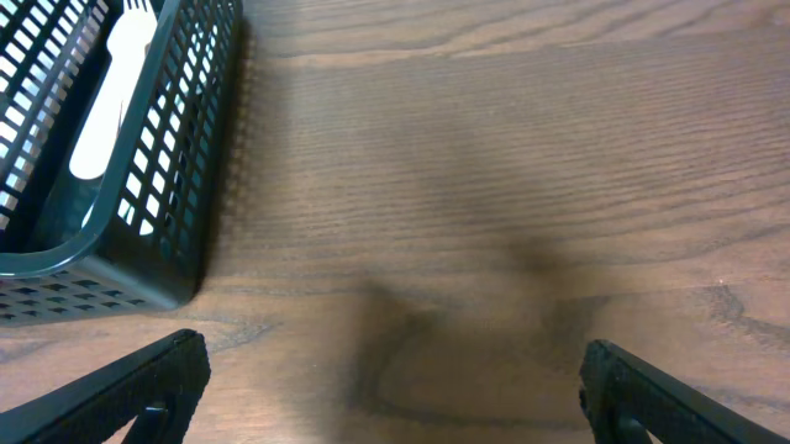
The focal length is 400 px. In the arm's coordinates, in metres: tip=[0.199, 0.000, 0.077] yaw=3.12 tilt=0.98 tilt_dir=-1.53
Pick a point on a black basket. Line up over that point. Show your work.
Black basket: pixel (103, 236)
Going straight down, the gripper lands at: (412, 410)
Error right in the image: about -0.101 m
Error up in the image: about 0.047 m
Image right, in the arm's axes = (cos(yaw), sin(yaw)) = (cos(3.12), sin(3.12)) = (-1.000, 0.022)
Image up, in the arm's axes = (-sin(yaw), cos(yaw)) = (-0.022, -1.000)
Move = error right * image right + error up * image up = -0.101 * (-1.000, 0.022) + 0.047 * (-0.022, -1.000) = (0.100, -0.049) m
Target = tip + move = (0.199, 0.000) + (0.100, -0.049) = (0.299, -0.049) m
Length of the move = sqrt(0.100^2 + (-0.049)^2) = 0.111 m
Lined up to begin with (within 0.02 m)? 0.111 >= 0.02, so no
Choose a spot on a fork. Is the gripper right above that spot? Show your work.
Fork: pixel (132, 31)
Going straight down, the gripper lands at: (412, 410)
Error right in the image: about -0.211 m
Error up in the image: about 0.268 m
Image right, in the arm's axes = (cos(yaw), sin(yaw)) = (cos(3.12), sin(3.12)) = (-1.000, 0.022)
Image up, in the arm's axes = (-sin(yaw), cos(yaw)) = (-0.022, -1.000)
Move = error right * image right + error up * image up = -0.211 * (-1.000, 0.022) + 0.268 * (-0.022, -1.000) = (0.205, -0.273) m
Target = tip + move = (0.199, 0.000) + (0.205, -0.273) = (0.404, -0.273) m
Length of the move = sqrt(0.205^2 + (-0.273)^2) = 0.341 m
Lined up (within 0.02 m)? 0.341 >= 0.02, so no
